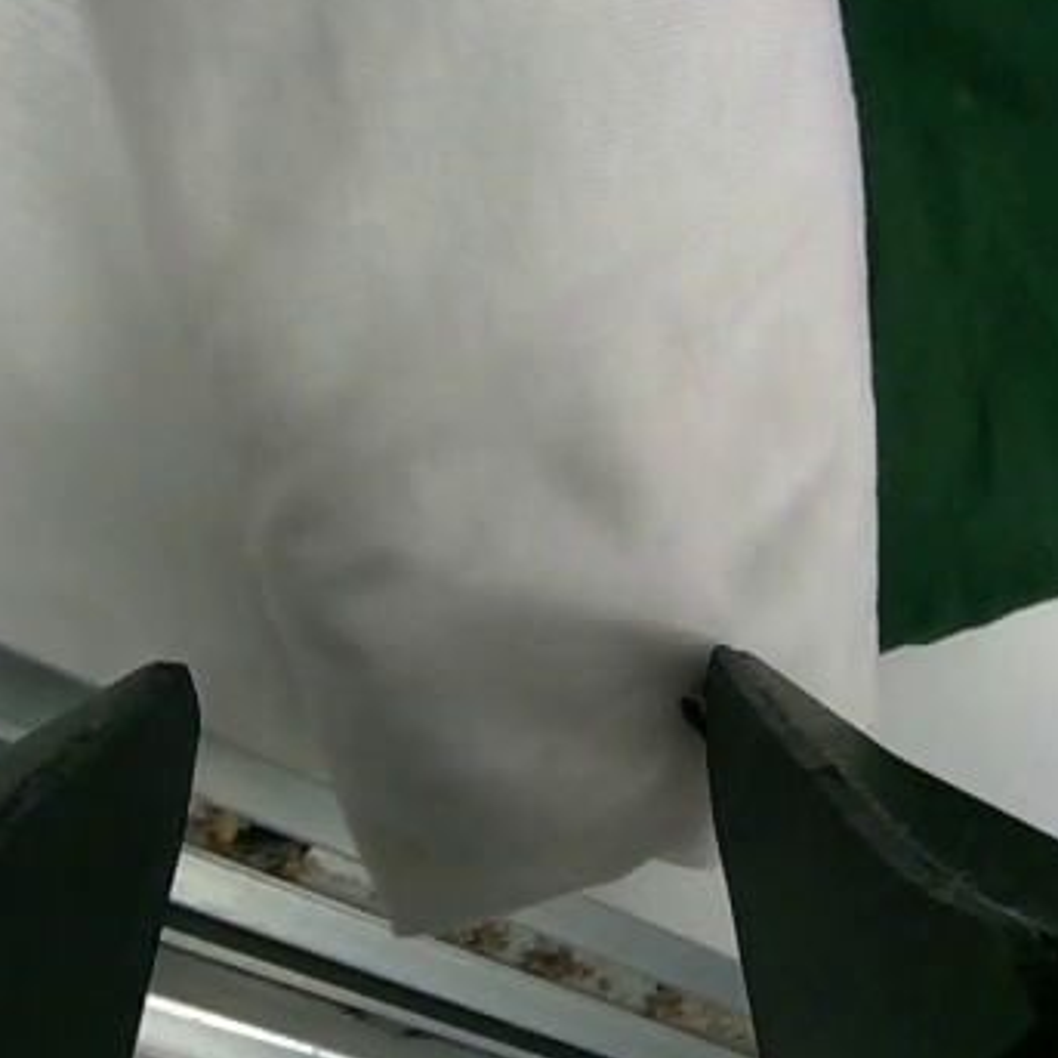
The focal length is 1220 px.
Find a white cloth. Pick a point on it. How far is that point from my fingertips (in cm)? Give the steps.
Where the fingertips would meet: pixel (447, 688), depth ≈ 14.9 cm
White cloth: pixel (473, 60), depth ≈ 13.5 cm
Forward = object depth − fingertip depth = 13.5 − 14.9 = -1.4 cm
Right of the fingertips ≈ 0.3 cm
Down from the fingertips ≈ -7.1 cm
Total distance = √(forward² + right² + down²) = √((-1.4)² + 0.3² + (-7.1)²) = 7.2 cm
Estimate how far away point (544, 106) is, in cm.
13.7
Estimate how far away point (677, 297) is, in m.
0.15
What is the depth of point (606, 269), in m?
0.14
